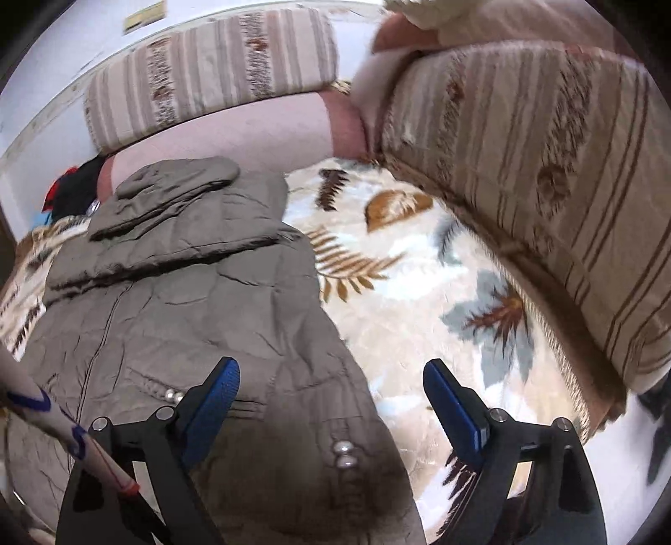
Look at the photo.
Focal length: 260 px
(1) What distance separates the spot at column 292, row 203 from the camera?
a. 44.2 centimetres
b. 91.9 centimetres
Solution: a.
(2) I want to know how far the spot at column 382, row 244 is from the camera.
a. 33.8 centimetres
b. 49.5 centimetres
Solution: a.
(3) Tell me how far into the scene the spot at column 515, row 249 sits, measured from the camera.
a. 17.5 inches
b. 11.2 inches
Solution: b.
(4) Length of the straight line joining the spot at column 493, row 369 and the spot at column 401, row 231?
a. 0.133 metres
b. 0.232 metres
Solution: b.
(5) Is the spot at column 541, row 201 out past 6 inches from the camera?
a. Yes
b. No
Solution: a.
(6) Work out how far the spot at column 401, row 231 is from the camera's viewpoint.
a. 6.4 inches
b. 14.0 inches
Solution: b.
